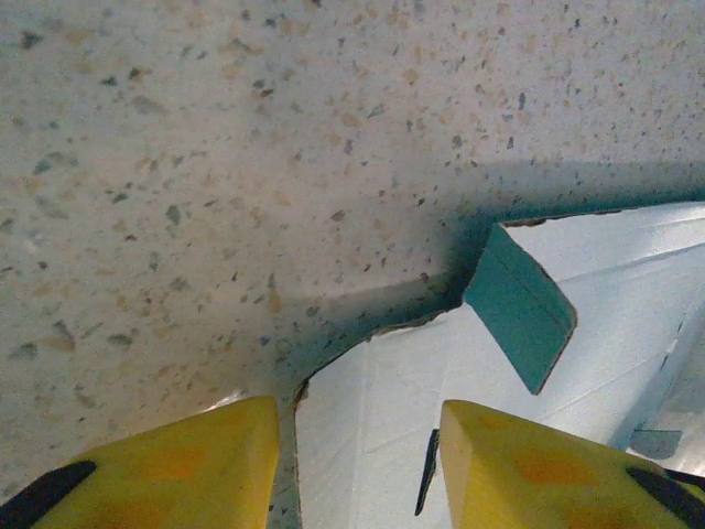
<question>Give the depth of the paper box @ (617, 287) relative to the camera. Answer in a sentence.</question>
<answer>Measured from the camera, the paper box @ (617, 287) is 176 mm away.</answer>
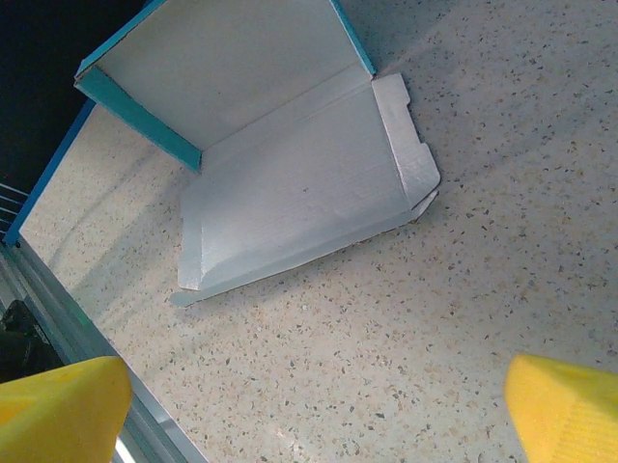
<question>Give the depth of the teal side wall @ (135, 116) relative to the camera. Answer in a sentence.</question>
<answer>Measured from the camera, the teal side wall @ (135, 116) is 330 mm away.</answer>
